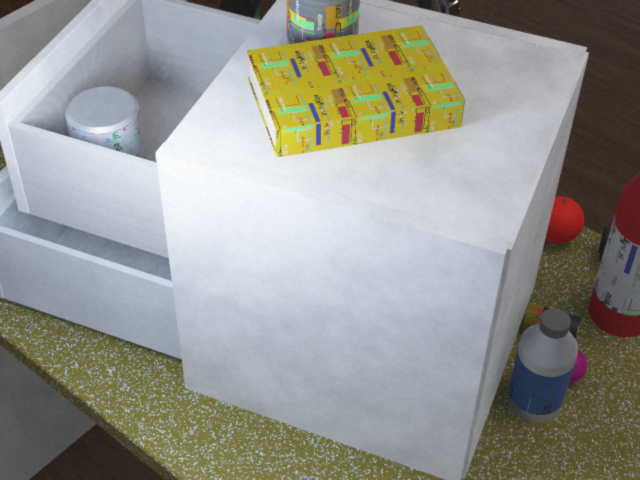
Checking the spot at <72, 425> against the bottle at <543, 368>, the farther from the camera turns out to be the spot at <72, 425>.
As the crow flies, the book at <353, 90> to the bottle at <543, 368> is 0.36 m.
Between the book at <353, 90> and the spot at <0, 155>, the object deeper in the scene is the spot at <0, 155>.
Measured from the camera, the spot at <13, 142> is 1.06 m away.
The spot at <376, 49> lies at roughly 1.01 m from the camera.
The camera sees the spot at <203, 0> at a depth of 3.16 m.
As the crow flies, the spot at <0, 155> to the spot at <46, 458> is 0.78 m.
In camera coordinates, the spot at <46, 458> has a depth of 2.03 m.
